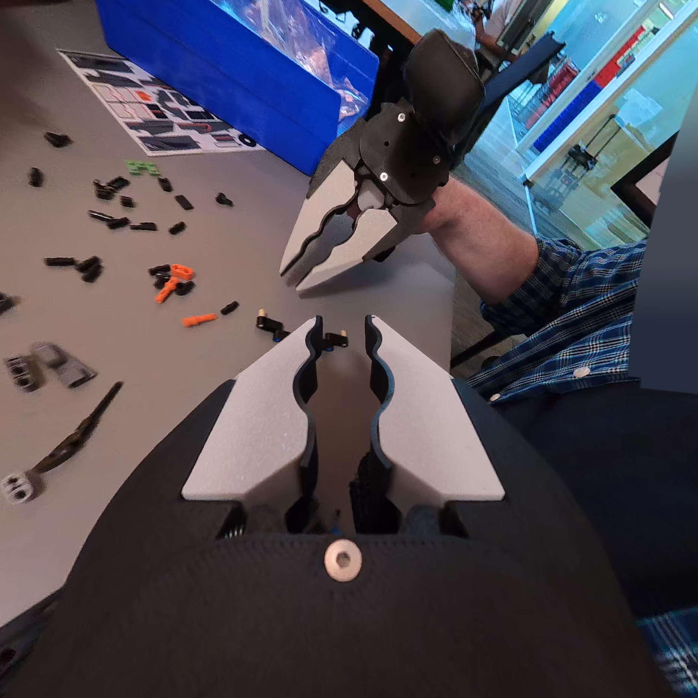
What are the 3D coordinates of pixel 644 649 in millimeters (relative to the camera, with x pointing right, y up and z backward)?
(43, -43, -44)

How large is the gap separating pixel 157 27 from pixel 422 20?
155.0 centimetres

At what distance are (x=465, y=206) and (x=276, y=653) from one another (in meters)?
0.353

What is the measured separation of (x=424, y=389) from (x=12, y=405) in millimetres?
225

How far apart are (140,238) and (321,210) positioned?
15.3cm

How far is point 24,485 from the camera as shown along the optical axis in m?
0.148

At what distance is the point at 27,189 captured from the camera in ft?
0.750

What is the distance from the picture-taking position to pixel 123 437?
0.182 metres

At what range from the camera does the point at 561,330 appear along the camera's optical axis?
11.98 inches

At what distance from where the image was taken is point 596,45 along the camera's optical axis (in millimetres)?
3636

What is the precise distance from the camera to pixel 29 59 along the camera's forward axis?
28.9 cm

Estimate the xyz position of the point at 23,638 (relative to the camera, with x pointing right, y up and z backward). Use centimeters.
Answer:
(-13.1, -11.7, -11.9)

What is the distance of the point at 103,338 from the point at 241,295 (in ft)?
0.344

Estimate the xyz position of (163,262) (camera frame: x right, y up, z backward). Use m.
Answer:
(-0.154, 0.071, -0.249)

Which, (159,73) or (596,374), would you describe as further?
(159,73)

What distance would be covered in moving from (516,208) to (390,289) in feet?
11.406

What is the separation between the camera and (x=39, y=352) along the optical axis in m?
0.177

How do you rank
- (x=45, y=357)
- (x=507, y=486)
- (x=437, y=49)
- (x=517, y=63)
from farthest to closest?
1. (x=517, y=63)
2. (x=45, y=357)
3. (x=437, y=49)
4. (x=507, y=486)

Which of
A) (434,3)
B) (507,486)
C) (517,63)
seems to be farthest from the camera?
(434,3)

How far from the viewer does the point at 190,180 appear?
30.6 centimetres

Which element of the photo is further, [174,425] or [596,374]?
[596,374]

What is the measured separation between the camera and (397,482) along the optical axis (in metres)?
0.069

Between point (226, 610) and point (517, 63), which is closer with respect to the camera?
point (226, 610)
